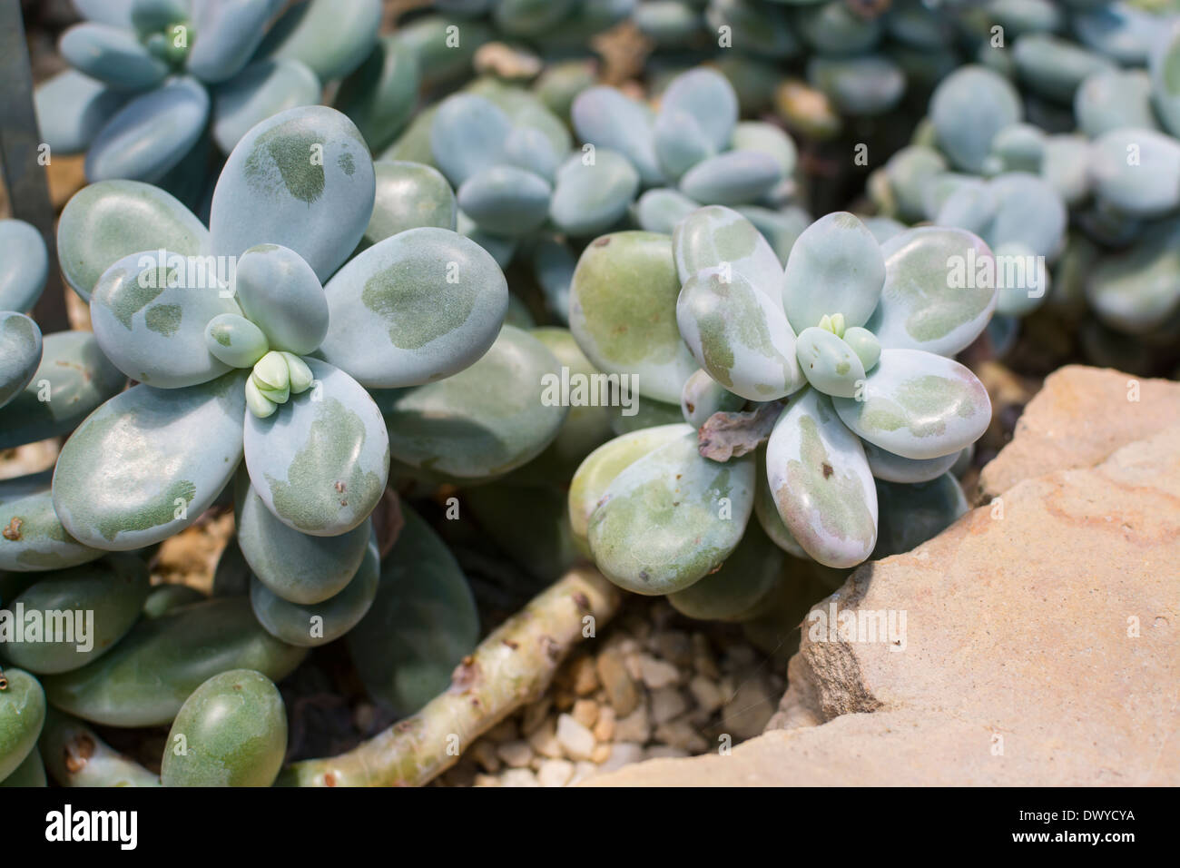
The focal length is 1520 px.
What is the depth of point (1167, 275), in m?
0.461
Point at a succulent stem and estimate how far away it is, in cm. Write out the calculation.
Location: (473, 690)
Opposite edges: (278, 784), (613, 586)
Apparent span = sqrt((613 - 278)^2 + (784 - 586)^2) = 389 px
True span: about 9.3 cm
Distance from the camera = focal length * true span / apparent span = 1520 * 9.3 / 389 = 36.3 cm
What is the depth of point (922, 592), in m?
0.324
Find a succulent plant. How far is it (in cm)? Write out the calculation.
Location: (266, 361)
Opposite edges: (260, 621), (318, 106)
Apparent span = sqrt((318 - 260)^2 + (621 - 106)^2) = 518 px
True span: about 10.5 cm
Distance from the camera = focal length * true span / apparent span = 1520 * 10.5 / 518 = 30.8 cm
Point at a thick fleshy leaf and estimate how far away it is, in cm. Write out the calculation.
Location: (170, 665)
Opposite edges: (52, 703), (302, 648)
Apparent span = sqrt((302 - 52)^2 + (703 - 648)^2) = 256 px
True span: about 5.7 cm
Distance from the camera = focal length * true span / apparent span = 1520 * 5.7 / 256 = 33.8 cm
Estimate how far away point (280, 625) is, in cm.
33.6
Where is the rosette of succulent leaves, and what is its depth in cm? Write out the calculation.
Location: (795, 383)
Opposite edges: (569, 507), (990, 283)
Apparent span = sqrt((990 - 569)^2 + (507 - 283)^2) = 477 px
True span: about 10.2 cm
Distance from the camera = focal length * true span / apparent span = 1520 * 10.2 / 477 = 32.5 cm
